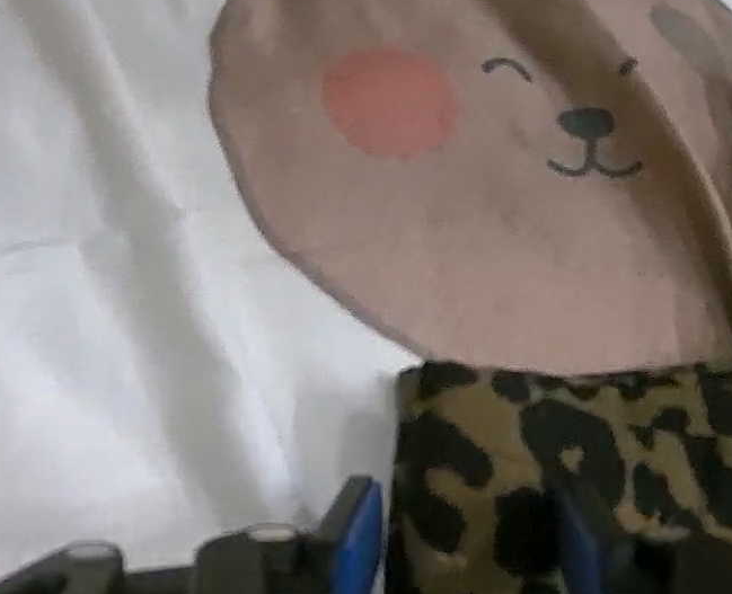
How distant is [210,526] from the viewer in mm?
172

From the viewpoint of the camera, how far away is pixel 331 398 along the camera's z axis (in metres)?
0.190

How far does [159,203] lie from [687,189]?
146 mm

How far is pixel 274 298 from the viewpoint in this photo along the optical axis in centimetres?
19.9

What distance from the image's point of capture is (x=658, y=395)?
6.66 inches

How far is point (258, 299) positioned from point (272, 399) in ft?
0.082

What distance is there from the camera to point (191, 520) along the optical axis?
0.172 m

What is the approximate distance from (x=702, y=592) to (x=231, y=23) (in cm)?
19.9

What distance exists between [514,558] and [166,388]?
0.285 ft

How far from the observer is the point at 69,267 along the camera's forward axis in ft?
0.630

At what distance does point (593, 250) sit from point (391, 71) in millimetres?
75

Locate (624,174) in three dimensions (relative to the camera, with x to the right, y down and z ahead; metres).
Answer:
(0.073, -0.035, 0.229)

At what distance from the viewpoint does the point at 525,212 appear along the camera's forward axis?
21.9 centimetres

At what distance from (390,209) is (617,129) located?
0.074 m

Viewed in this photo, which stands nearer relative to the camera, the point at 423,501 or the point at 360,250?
the point at 423,501

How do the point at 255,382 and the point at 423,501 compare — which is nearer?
the point at 423,501

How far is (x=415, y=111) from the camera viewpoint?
8.89 inches

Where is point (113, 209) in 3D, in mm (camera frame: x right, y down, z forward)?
(-63, -21, 200)

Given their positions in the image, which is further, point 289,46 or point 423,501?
point 289,46

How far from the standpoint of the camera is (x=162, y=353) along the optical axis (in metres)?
0.188

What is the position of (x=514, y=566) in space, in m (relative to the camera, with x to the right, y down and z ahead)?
(0.026, 0.049, 0.144)
